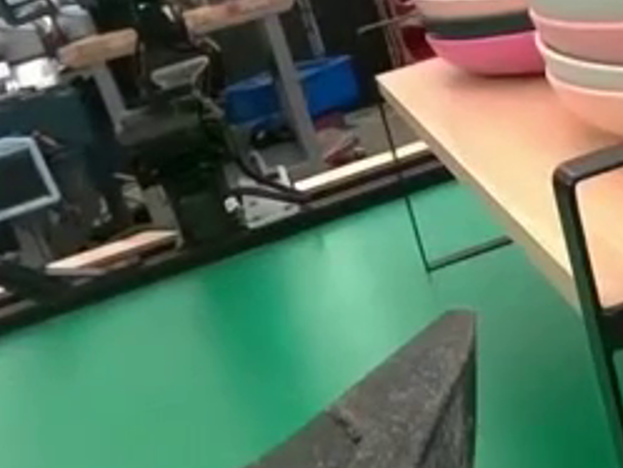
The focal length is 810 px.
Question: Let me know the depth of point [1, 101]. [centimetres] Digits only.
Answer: 254

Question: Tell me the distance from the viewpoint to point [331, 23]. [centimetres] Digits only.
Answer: 393

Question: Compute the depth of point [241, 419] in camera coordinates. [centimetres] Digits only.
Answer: 48

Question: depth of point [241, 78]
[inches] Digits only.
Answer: 140

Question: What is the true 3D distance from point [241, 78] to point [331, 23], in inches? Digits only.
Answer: 25

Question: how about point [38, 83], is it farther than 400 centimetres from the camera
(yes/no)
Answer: no

